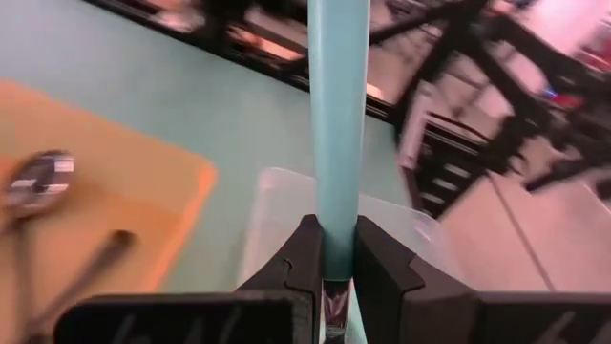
Now find how far the surface at x=117, y=172 is from the surface at x=335, y=183. (in millimetres) Answer in a sentence. -> The distance of the surface at x=335, y=183 from the surface at x=117, y=172 is about 252mm.
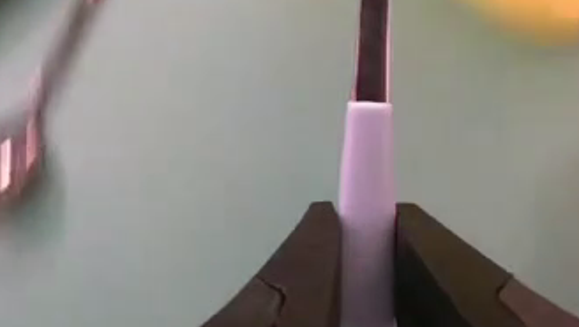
Now find how far the surface at x=436, y=99 is from the surface at x=248, y=151. (in millimetres) Answer in a sentence. -> The distance of the surface at x=248, y=151 from the surface at x=436, y=99 is about 86mm.
